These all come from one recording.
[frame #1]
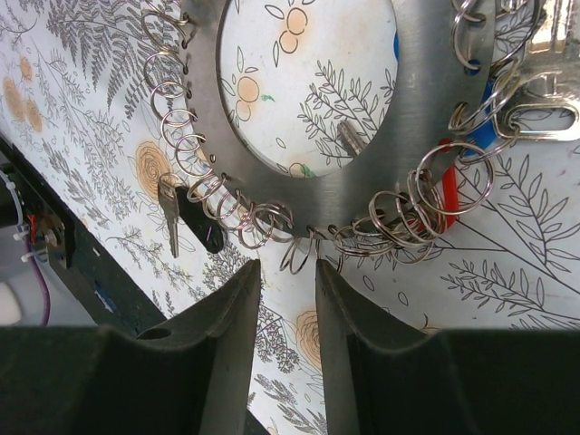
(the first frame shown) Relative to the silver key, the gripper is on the right.
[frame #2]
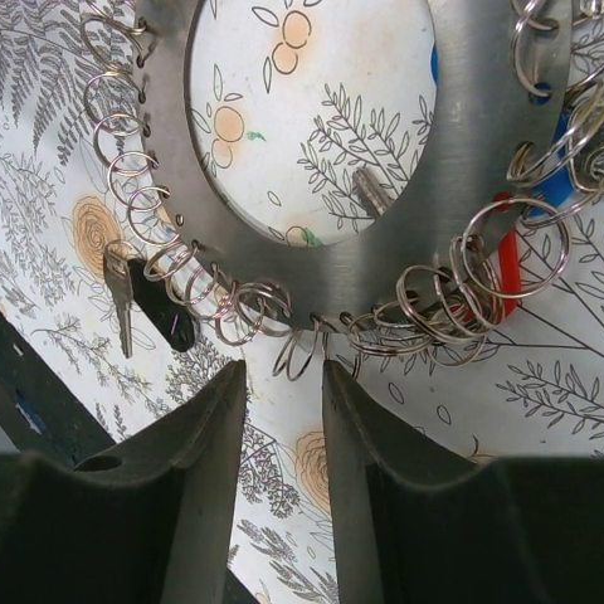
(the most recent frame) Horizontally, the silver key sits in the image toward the left.
